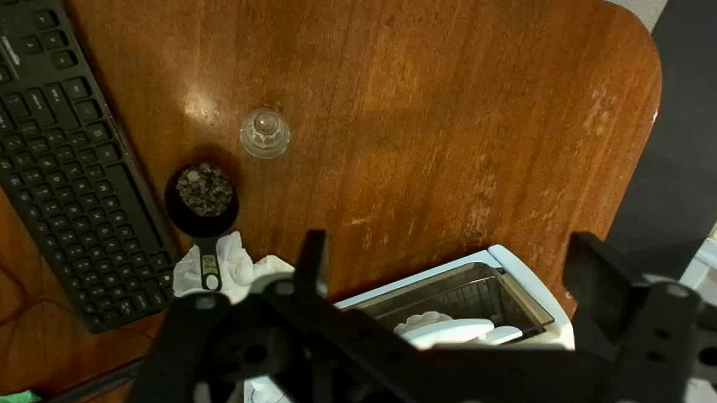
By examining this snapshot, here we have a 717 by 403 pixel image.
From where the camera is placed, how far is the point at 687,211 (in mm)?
1721

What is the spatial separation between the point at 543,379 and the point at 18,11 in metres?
0.547

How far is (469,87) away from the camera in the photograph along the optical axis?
1.799ft

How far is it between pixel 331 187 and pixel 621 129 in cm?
41.1

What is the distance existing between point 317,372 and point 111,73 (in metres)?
0.489

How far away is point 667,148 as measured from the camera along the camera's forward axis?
159.7 centimetres

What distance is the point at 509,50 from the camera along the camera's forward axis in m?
0.539

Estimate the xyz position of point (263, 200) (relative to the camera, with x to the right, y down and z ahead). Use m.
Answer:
(-0.119, -0.001, 0.556)

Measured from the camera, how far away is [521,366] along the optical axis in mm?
90

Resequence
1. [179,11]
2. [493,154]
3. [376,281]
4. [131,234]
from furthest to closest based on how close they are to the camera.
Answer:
1. [376,281]
2. [493,154]
3. [131,234]
4. [179,11]

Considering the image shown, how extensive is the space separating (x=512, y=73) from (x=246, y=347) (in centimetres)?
52.9

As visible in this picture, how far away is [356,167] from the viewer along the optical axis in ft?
1.846

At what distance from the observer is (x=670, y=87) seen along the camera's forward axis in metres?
1.502

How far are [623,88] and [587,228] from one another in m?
0.210

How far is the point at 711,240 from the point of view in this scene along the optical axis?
1.793 meters

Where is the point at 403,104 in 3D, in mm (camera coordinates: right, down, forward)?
(55, -120, 542)

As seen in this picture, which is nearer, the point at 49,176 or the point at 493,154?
the point at 49,176

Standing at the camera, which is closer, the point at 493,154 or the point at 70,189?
the point at 70,189

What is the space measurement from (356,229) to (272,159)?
0.147m

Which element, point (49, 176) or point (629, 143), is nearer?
point (49, 176)

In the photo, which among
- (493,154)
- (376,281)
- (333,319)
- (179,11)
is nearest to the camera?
(333,319)

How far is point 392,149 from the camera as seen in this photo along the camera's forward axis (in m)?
0.562

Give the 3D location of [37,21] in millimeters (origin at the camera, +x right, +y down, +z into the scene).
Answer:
(-314, -177, 436)
